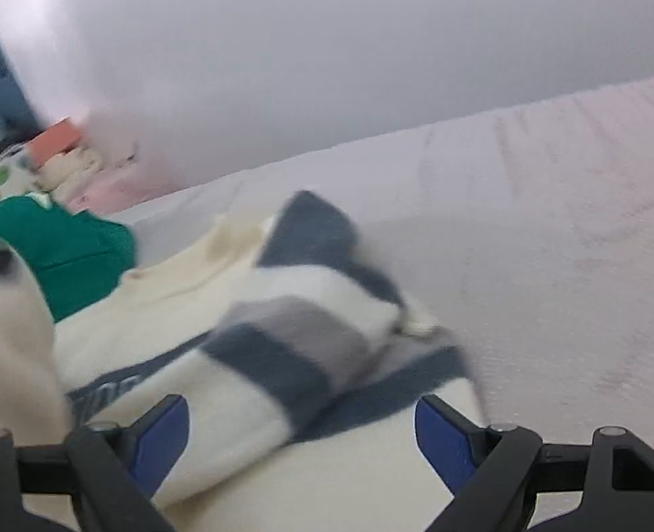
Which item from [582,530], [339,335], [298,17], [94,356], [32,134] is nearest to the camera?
[582,530]

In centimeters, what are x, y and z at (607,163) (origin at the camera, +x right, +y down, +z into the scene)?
(27.8, -10.4, 43.4)

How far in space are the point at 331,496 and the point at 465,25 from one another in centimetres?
140.8

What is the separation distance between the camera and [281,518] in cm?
25.8

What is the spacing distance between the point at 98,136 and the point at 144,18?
565 millimetres

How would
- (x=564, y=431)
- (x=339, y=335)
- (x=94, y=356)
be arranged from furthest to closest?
(x=94, y=356)
(x=339, y=335)
(x=564, y=431)

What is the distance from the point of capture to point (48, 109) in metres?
1.89

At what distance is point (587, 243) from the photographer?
1.156 ft

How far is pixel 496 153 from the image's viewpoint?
0.54m

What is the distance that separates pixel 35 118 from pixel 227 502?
2.23 m

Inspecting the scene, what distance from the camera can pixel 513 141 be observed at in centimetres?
55.8

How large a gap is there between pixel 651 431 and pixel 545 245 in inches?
7.74

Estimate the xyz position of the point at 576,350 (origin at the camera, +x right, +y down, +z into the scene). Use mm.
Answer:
(152, 50, 274)

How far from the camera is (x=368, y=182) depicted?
60.6 cm

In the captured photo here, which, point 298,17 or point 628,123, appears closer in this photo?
point 628,123

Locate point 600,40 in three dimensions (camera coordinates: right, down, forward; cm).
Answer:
(81.0, -66.8, 120.3)

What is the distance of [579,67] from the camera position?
4.168 ft

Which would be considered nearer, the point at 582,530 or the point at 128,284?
the point at 582,530

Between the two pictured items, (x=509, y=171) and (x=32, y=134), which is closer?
(x=509, y=171)

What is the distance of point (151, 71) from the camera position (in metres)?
1.66

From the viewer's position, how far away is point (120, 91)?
1.74 m

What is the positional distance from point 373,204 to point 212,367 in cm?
30.4

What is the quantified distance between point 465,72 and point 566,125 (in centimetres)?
95.6
